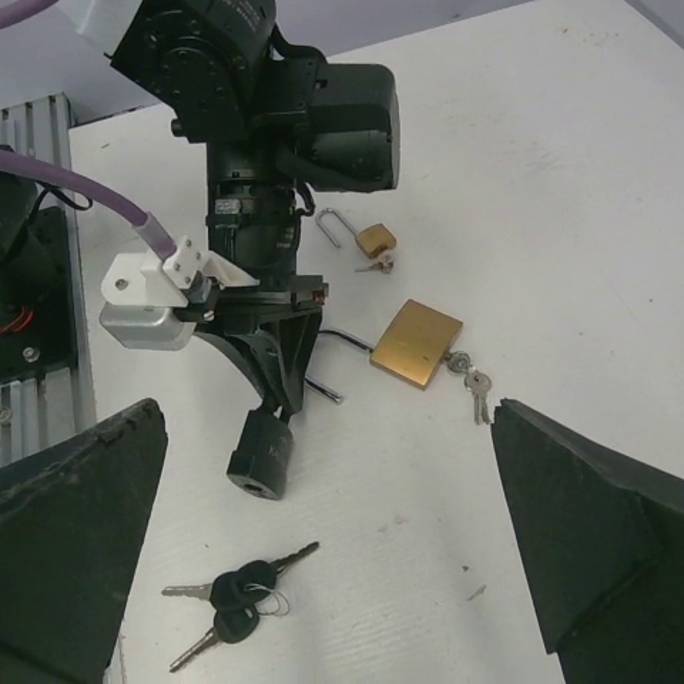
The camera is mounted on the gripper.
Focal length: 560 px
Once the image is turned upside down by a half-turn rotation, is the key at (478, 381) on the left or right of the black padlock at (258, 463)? left
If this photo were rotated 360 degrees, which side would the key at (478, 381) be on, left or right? right
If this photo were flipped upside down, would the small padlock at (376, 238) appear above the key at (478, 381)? no
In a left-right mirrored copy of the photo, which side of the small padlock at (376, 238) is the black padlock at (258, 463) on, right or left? right
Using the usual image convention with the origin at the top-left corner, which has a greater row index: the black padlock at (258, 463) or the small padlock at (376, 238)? the black padlock
